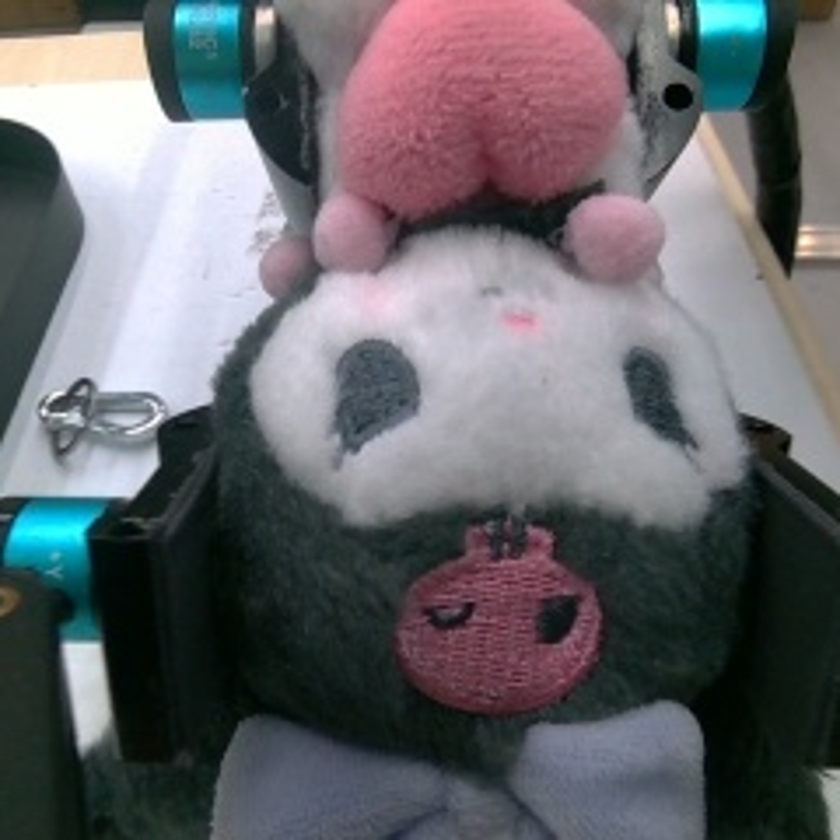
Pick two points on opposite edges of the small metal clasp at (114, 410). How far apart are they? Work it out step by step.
Real size ≈ 4.3 cm
Edges: (44, 425), (161, 401)
Size in the image = sqrt((161 - 44)^2 + (425 - 401)^2) = 119 px
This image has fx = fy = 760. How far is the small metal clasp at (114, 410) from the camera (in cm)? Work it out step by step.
Depth = focal length * real size / size in the image = 760 * 4.3 / 119 = 27.5 cm
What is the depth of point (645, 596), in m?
0.06
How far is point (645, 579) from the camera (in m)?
0.06
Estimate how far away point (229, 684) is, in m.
0.07
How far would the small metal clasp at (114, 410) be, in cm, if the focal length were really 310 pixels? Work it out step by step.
Depth = focal length * real size / size in the image = 310 * 4.3 / 119 = 11.2 cm
